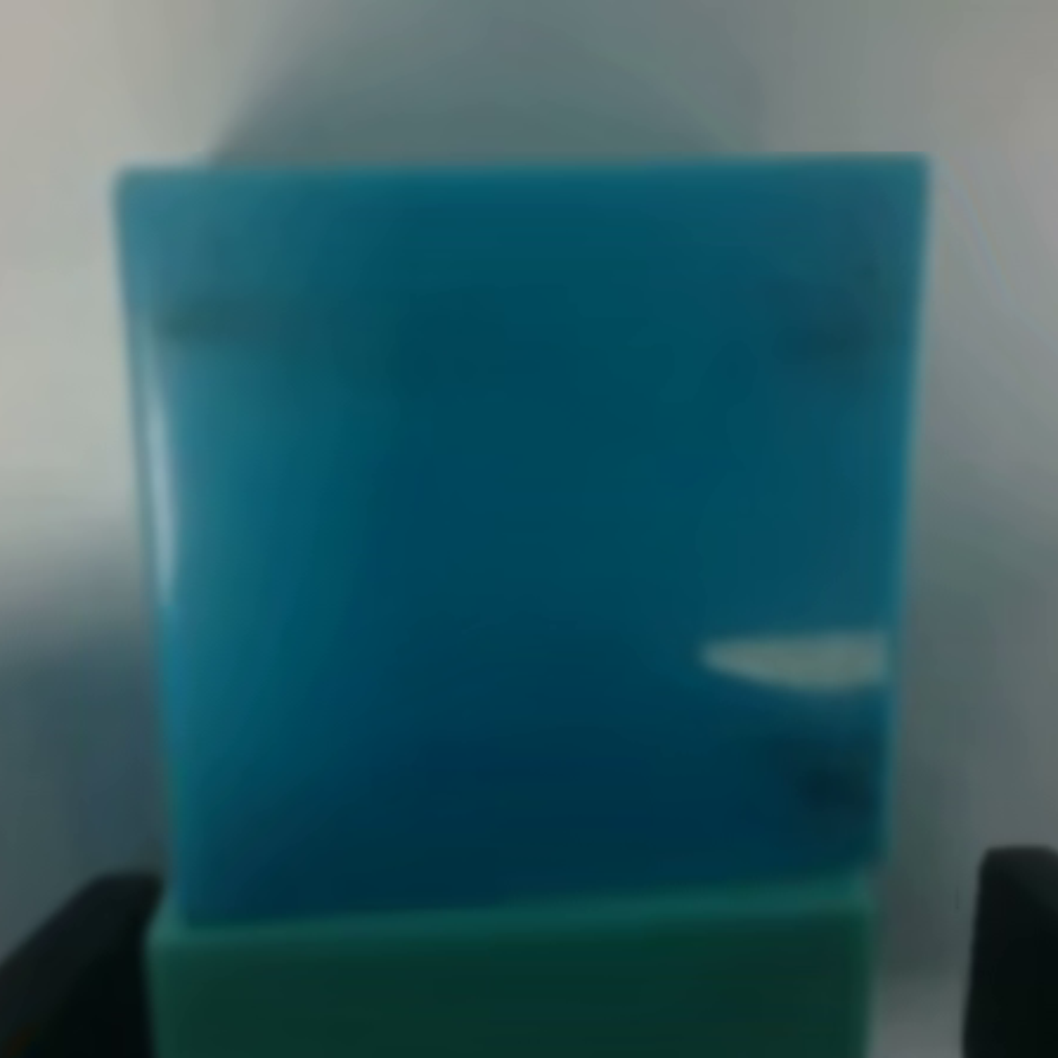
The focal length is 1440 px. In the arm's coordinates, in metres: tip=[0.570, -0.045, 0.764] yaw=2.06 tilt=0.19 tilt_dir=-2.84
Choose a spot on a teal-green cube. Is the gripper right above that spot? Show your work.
Teal-green cube: at (505, 1018)
Going straight down, the gripper lands at: (538, 928)
Gap right in the picture ≈ -0.005 m
Gap up in the picture ≈ 0.010 m, after correcting for the viewing angle (in raw pixels, the point is below the landing spot)
Picture right, in the arm's axes = (cos(yaw), sin(yaw)) = (cos(2.06), sin(2.06)) = (-0.470, 0.883)
Picture up, in the arm's axes = (-sin(yaw), cos(yaw)) = (-0.883, -0.470)
Move = gap right * picture right + gap up * picture up = -0.005 * (-0.470, 0.883) + 0.010 * (-0.883, -0.470) = (-0.006, -0.009) m
Goal = tip + move = (0.570, -0.045) + (-0.006, -0.009) = (0.564, -0.054) m
Distance to move = sqrt((-0.006)^2 + (-0.009)^2) = 0.011 m
Lined up (within 0.02 m)? 0.011 < 0.02, so yes
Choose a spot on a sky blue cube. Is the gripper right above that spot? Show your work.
Sky blue cube: at (517, 533)
Going straight down, the gripper lands at: (538, 928)
Gap right in the picture ≈ -0.005 m
Gap up in the picture ≈ 0.040 m
Picture right, in the arm's axes = (cos(yaw), sin(yaw)) = (cos(2.06), sin(2.06)) = (-0.470, 0.883)
Picture up, in the arm's axes = (-sin(yaw), cos(yaw)) = (-0.883, -0.470)
Move = gap right * picture right + gap up * picture up = -0.005 * (-0.470, 0.883) + 0.040 * (-0.883, -0.470) = (-0.033, -0.023) m
Goal = tip + move = (0.570, -0.045) + (-0.033, -0.023) = (0.537, -0.068) m
Distance to move = sqrt((-0.033)^2 + (-0.023)^2) = 0.040 m
Lined up (within 0.02 m)? 0.040 >= 0.02, so no
